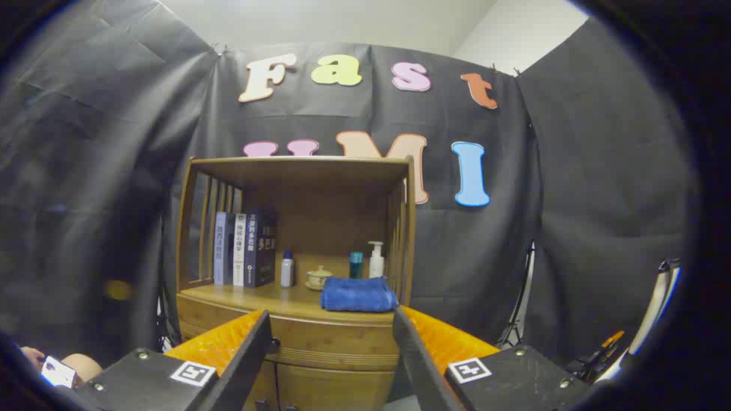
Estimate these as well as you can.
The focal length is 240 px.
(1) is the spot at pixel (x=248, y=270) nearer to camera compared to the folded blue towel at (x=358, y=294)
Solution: no
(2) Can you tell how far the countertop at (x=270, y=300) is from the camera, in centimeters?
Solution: 53.8 cm
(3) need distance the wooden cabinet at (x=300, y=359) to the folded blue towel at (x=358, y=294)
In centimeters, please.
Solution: 21.9 cm
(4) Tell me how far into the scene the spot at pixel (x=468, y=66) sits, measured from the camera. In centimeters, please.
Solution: 104.6 cm
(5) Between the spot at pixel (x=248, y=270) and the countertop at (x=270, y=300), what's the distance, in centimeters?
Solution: 16.1 cm
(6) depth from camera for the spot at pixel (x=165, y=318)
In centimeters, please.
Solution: 69.1 cm
